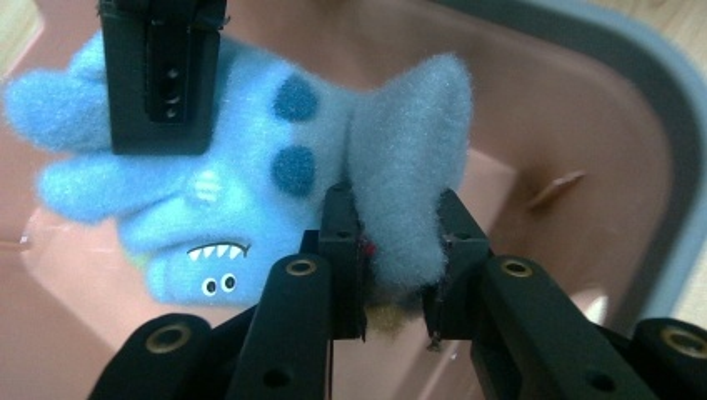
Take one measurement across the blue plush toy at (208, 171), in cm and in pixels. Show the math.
True span ≈ 11.6 cm
Opposite edges: (51, 166), (459, 181)
Span in pixels = √((459 - 51)² + (181 - 166)²) = 408 px
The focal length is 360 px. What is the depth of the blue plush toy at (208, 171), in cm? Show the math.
Distance = focal length · true span / span in pixels = 360 · 11.6 / 408 = 10.2 cm
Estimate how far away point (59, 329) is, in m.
0.174
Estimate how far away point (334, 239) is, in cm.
7.4
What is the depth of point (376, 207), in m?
0.083
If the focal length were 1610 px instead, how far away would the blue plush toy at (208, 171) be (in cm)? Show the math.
Distance = focal length · true span / span in pixels = 1610 · 11.6 / 408 = 45.8 cm
